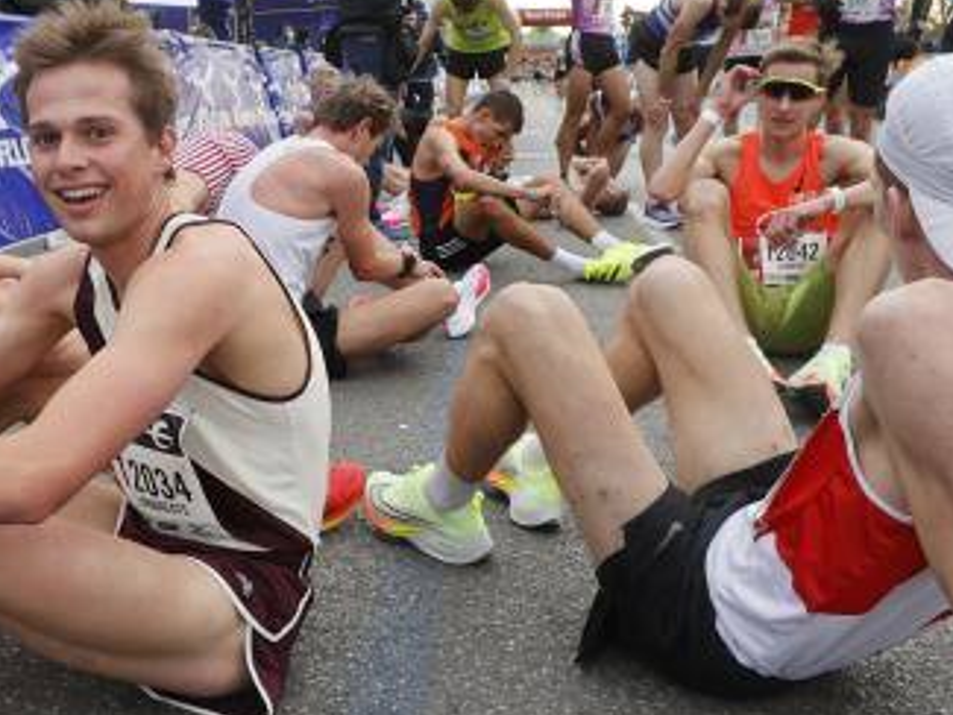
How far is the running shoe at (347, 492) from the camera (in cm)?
266.6
